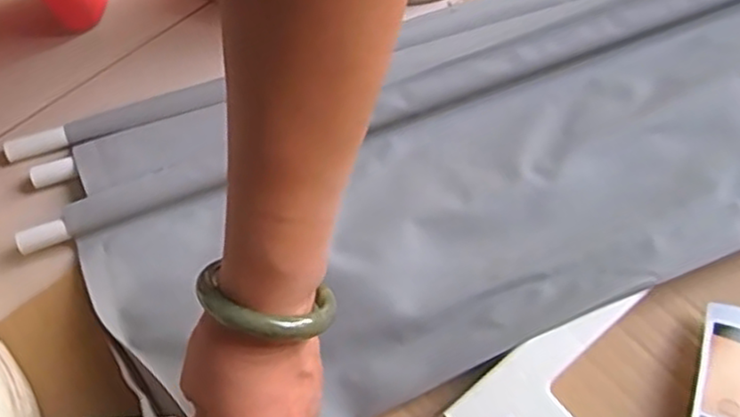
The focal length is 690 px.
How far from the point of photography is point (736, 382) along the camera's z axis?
451mm

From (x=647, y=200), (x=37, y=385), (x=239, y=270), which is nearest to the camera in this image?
(x=239, y=270)

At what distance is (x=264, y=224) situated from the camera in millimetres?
294

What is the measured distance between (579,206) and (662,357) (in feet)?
0.370

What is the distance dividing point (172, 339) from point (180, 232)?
82 mm

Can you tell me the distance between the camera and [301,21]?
0.813ft

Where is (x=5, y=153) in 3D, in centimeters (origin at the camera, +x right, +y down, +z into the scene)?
(-28.0, -4.2, 50.5)

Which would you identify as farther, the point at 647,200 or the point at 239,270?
the point at 647,200

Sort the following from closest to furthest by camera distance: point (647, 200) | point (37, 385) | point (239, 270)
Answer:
1. point (239, 270)
2. point (37, 385)
3. point (647, 200)

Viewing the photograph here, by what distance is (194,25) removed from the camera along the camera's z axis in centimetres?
56.6

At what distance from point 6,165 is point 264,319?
0.315 metres

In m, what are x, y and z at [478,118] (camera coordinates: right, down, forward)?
(0.083, -0.072, 0.545)

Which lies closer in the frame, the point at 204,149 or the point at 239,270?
the point at 239,270

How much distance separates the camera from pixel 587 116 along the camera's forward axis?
0.536 m

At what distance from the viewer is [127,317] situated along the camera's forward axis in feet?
1.483

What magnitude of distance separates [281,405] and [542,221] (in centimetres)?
23.5

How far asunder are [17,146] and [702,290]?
506mm

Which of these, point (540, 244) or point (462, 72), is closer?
point (540, 244)

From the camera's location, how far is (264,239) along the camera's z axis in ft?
0.976

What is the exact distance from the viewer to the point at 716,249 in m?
0.473

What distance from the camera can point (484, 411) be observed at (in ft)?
1.383

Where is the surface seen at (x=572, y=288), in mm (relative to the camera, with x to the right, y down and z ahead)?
(130, 51, 463)

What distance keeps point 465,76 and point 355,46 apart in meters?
0.289
